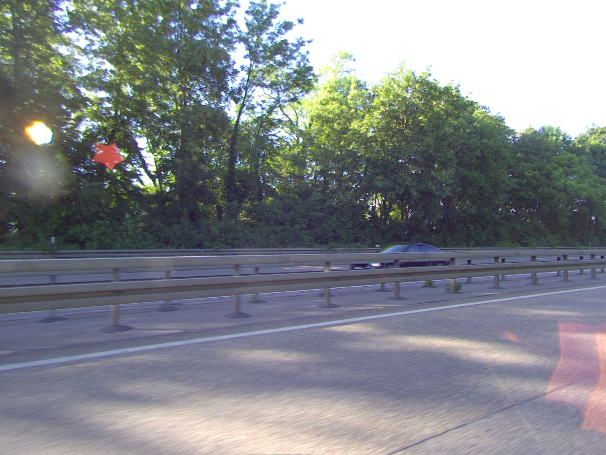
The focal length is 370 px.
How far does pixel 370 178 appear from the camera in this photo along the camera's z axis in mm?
28242

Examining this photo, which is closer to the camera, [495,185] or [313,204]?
[313,204]

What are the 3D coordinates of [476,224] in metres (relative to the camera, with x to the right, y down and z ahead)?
(16.52, -0.27, 36.42)

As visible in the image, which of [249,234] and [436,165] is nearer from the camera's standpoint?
[249,234]

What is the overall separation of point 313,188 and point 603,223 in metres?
42.0

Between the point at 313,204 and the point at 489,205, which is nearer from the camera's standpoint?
the point at 313,204

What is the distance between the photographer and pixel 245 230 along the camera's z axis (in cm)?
2446

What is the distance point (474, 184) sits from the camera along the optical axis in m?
33.8

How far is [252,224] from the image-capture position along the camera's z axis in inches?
1009

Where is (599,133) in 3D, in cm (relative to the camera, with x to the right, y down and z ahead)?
(3844, -1174, 5024)

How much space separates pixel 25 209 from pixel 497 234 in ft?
130

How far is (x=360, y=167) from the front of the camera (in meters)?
33.8

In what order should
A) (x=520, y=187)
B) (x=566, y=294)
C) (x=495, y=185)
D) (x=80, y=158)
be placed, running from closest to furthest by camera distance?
1. (x=566, y=294)
2. (x=80, y=158)
3. (x=495, y=185)
4. (x=520, y=187)

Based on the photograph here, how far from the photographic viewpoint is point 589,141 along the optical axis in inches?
1904

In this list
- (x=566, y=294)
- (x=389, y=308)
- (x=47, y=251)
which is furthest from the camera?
(x=47, y=251)

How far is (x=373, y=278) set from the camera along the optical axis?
25.9 ft

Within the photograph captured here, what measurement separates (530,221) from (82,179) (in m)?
42.5

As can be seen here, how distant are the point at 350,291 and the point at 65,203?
16.4 meters

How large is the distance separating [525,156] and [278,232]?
32.1 meters

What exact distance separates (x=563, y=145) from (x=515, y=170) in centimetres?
971

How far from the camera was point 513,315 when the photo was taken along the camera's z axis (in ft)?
22.3

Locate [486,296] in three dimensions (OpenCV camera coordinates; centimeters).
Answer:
(408, 148, 847)

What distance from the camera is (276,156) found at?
3251 centimetres
